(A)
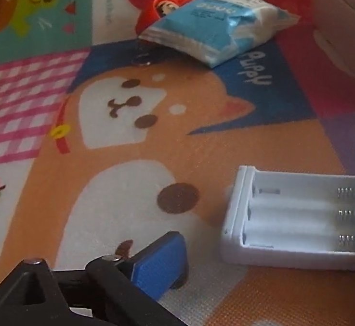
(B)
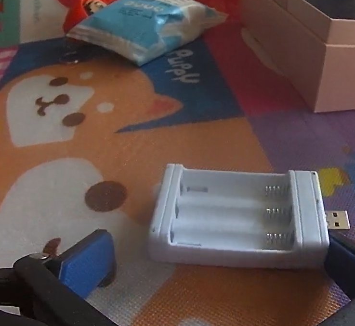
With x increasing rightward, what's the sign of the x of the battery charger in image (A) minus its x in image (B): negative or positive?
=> positive
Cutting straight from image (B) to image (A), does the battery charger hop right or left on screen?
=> right
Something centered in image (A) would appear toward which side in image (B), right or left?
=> left
